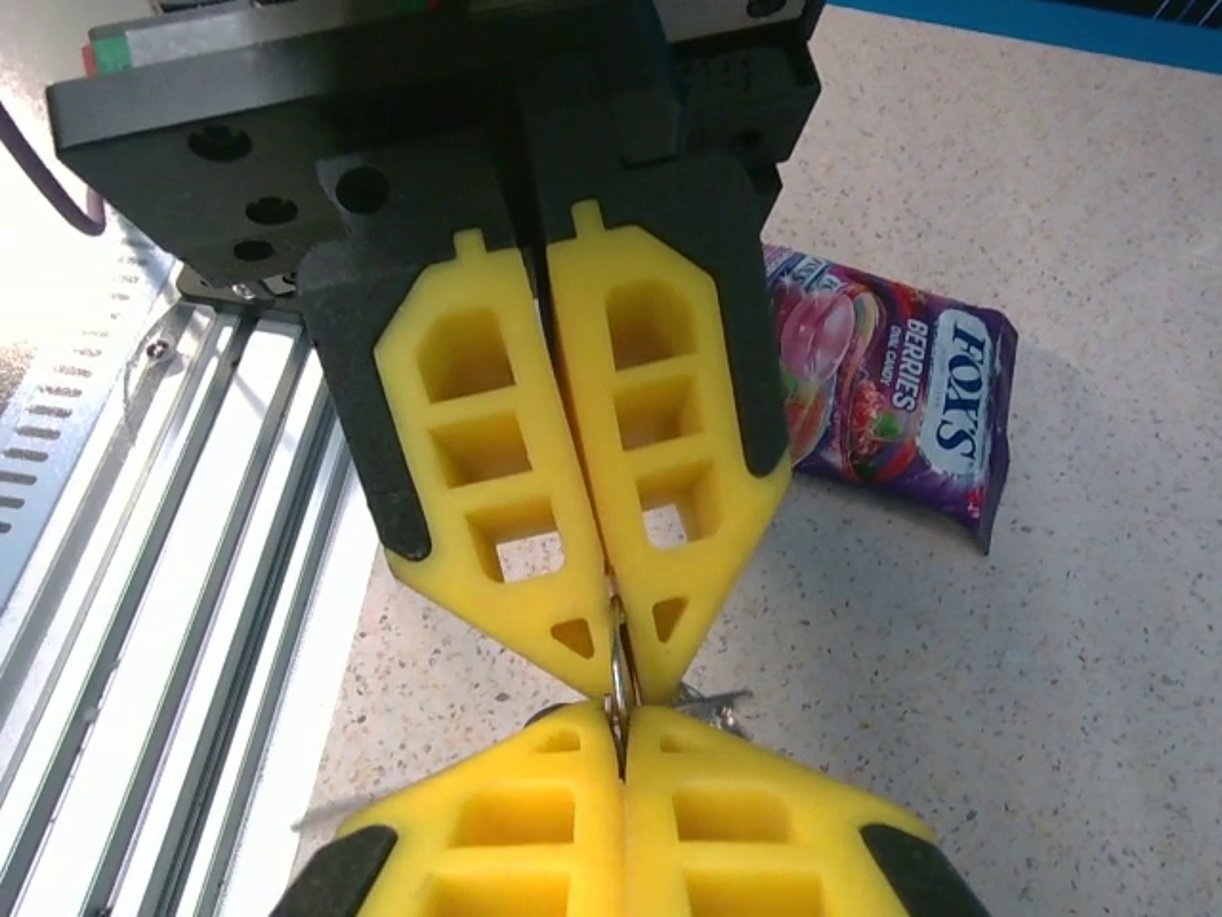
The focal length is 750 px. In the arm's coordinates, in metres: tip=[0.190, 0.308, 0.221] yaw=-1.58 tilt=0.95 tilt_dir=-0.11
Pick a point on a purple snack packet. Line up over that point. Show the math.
Purple snack packet: pixel (898, 371)
Spot straight below the gripper: (547, 818)
Gap right in the image ≈ 0.155 m
Gap up in the image ≈ 0.186 m
Image right, in the arm's axes = (cos(yaw), sin(yaw)) = (cos(-1.58), sin(-1.58)) = (-0.009, -1.000)
Image up, in the arm's axes = (-sin(yaw), cos(yaw)) = (1.000, -0.009)
Move = gap right × image right + gap up × image up = 0.155 × (-0.009, -1.000) + 0.186 × (1.000, -0.009) = (0.185, -0.157) m
Target = tip + move = (0.190, 0.308) + (0.185, -0.157) = (0.375, 0.151) m
Length of the move = √(0.185² + (-0.157)²) = 0.243 m
Lined up before moving (within 0.02 m)? 0.243 ≥ 0.02, so no
